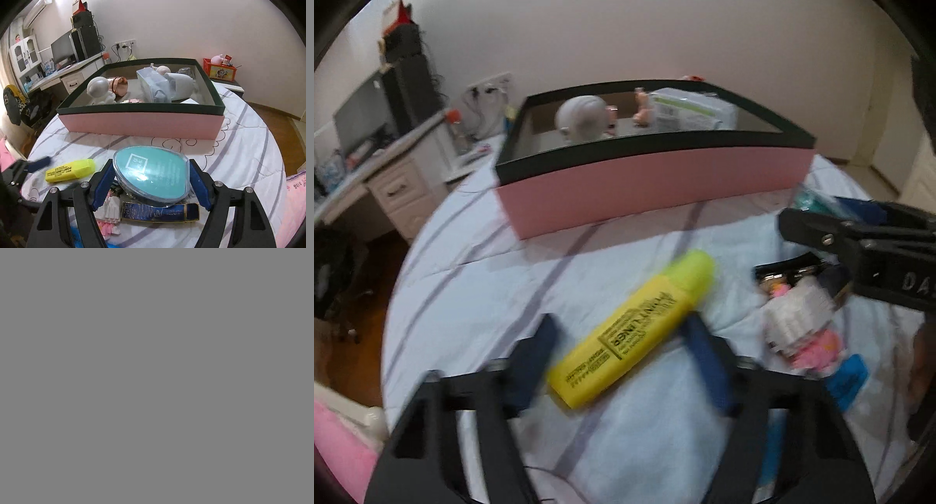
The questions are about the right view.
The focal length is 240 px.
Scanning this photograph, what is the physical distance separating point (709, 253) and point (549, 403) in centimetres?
12.2

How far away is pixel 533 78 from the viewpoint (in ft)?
3.030

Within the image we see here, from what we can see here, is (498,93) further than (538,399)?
Yes

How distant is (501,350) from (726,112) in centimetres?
23.9

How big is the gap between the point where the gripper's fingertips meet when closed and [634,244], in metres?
0.047

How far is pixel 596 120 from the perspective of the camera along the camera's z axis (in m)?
0.172

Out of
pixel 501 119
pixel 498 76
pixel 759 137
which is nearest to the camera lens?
pixel 759 137

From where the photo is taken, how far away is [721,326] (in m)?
0.110

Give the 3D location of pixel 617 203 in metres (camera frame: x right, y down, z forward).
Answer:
(-0.002, -0.035, 0.159)

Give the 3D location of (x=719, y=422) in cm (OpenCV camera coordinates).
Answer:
(4.4, 7.4, 7.9)

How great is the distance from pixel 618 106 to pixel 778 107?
1819 mm

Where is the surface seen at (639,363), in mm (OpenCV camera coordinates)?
(9, 50, 102)

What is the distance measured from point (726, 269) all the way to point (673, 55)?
1.418 m

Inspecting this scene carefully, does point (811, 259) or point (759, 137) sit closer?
point (811, 259)

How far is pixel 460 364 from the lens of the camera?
0.099m

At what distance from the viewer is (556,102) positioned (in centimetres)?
27.7

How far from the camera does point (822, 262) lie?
0.375ft

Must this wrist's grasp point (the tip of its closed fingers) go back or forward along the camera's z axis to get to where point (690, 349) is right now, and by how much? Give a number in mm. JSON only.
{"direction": "back", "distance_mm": 29}

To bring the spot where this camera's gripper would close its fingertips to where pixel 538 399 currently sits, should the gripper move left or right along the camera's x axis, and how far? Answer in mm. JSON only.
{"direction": "left", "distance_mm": 37}

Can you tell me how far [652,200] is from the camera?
0.165 meters

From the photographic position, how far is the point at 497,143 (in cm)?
97.3

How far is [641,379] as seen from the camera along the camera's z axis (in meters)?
0.097

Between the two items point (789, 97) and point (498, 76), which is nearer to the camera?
point (498, 76)

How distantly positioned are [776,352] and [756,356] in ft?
0.040

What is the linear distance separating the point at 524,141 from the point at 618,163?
130mm

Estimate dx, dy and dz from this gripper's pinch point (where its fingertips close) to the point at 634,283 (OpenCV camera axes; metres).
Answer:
(0.009, -0.019, 0.000)

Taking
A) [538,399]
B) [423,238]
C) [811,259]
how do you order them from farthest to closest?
1. [423,238]
2. [811,259]
3. [538,399]
